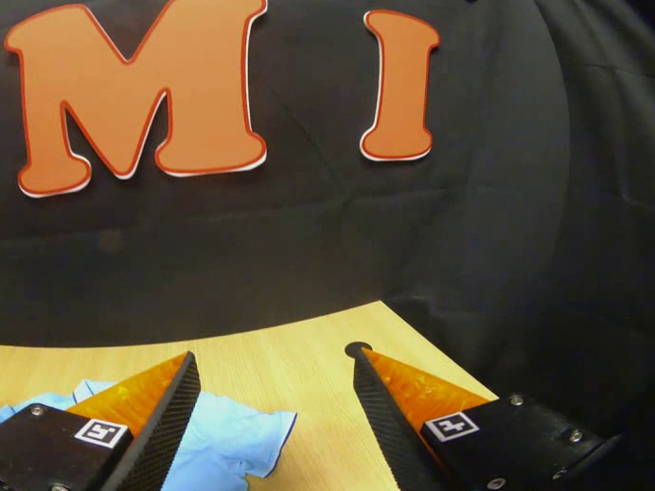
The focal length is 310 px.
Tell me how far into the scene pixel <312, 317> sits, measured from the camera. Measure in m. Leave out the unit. 0.643
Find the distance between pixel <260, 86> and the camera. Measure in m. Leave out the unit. 0.353
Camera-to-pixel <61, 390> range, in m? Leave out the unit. 0.340
